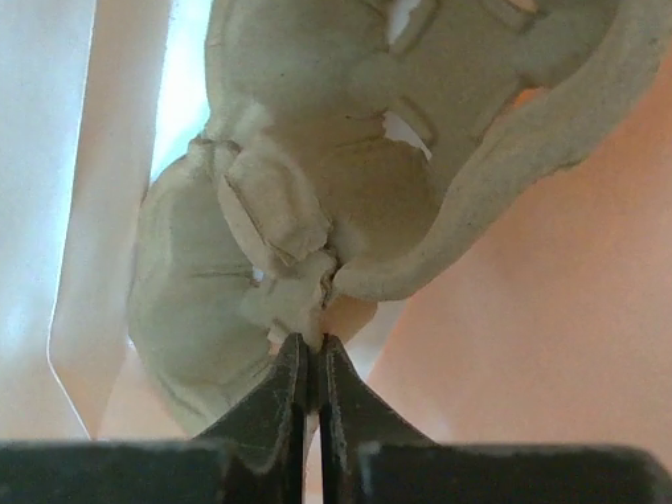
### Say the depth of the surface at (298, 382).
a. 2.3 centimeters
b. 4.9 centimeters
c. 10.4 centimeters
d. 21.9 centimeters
c

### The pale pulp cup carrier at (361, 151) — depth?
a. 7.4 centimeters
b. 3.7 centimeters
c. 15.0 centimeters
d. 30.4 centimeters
c

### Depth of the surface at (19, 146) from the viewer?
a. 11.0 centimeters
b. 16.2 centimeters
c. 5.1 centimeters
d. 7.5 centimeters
b

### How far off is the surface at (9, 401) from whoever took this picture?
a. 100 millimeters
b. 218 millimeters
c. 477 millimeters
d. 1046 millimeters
b

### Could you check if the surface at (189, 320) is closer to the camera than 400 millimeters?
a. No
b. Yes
b

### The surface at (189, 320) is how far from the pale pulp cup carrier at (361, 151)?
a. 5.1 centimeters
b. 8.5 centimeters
b

